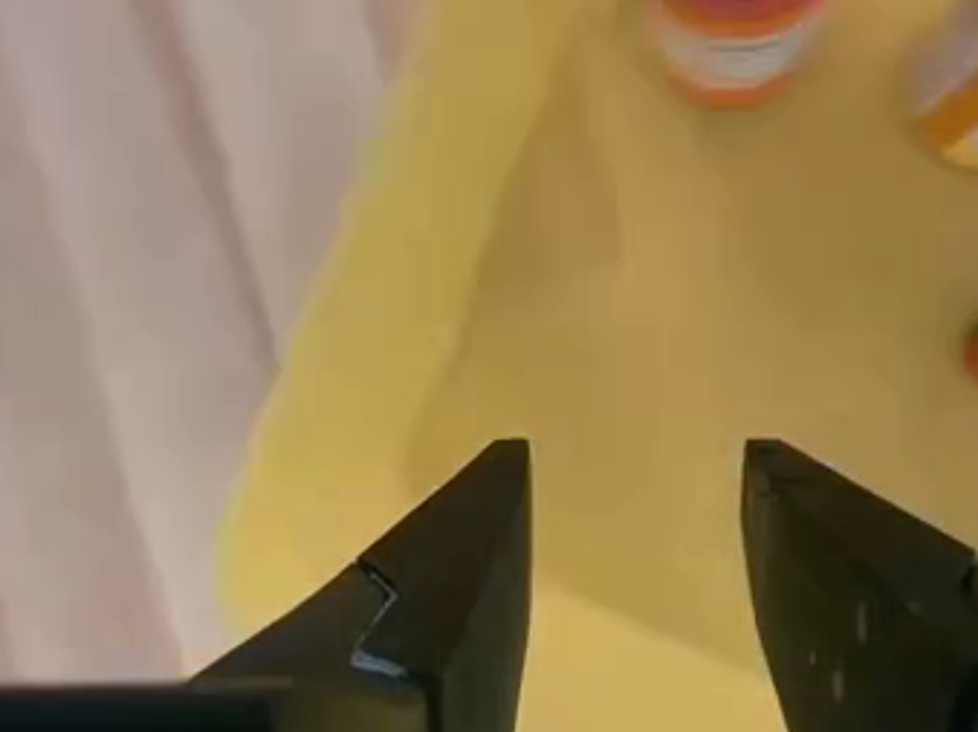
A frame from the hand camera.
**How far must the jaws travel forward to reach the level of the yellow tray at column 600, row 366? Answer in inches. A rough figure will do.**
The yellow tray at column 600, row 366: 4 in.

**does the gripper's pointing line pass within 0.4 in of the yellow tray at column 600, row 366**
Nope.

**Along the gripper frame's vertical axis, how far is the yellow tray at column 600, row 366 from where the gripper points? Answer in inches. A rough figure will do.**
Move 1 in down.

